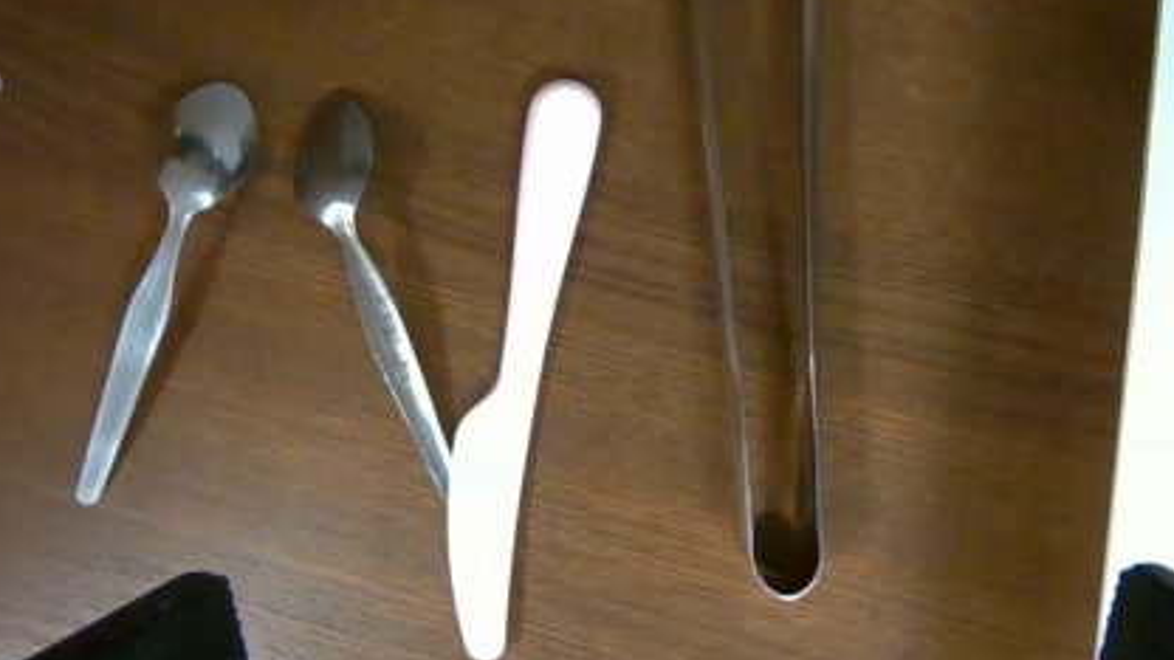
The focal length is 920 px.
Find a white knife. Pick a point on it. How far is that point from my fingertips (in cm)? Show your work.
Where the fingertips would meet: at (670, 620), depth ≈ 9.5 cm
White knife: at (492, 438), depth ≈ 27.7 cm
Ahead = object depth − fingertip depth = 27.7 − 9.5 = 18.2 cm
Right of the fingertips ≈ -5.6 cm
Down from the fingertips ≈ 0.9 cm
Total distance = √(ahead² + right² + down²) = √(18.2² + (-5.6)² + 0.9²) = 19.1 cm
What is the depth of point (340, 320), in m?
0.283
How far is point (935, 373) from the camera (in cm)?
26.9
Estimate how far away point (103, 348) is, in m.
0.288
